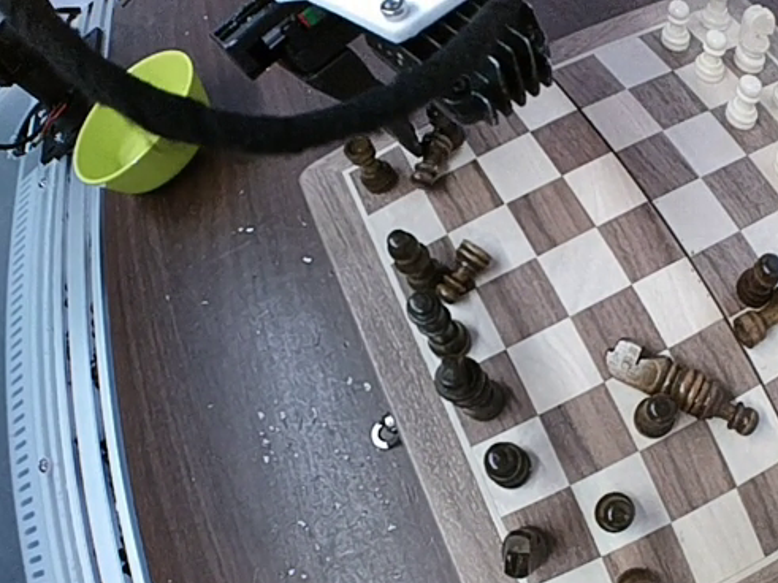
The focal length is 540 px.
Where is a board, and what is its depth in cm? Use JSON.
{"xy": [620, 208], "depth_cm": 21.5}
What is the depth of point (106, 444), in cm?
31.1
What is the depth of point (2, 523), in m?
0.330
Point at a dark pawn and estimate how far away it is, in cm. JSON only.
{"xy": [507, 463], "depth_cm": 16.8}
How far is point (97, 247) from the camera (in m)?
0.360
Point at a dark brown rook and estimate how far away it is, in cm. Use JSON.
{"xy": [758, 284], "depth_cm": 17.4}
